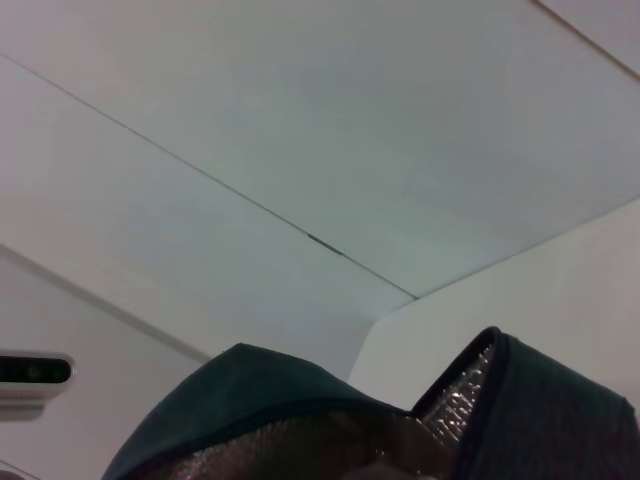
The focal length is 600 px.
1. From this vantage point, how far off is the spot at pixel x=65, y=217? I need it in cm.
Approximately 90.1cm.
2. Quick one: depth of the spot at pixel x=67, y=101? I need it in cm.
Approximately 62.5cm.
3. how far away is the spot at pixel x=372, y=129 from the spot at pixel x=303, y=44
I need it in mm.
Approximately 88mm.
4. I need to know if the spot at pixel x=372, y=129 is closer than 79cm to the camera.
Yes.
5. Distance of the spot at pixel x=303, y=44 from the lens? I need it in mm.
Approximately 441mm.
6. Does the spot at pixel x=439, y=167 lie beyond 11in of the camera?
Yes.
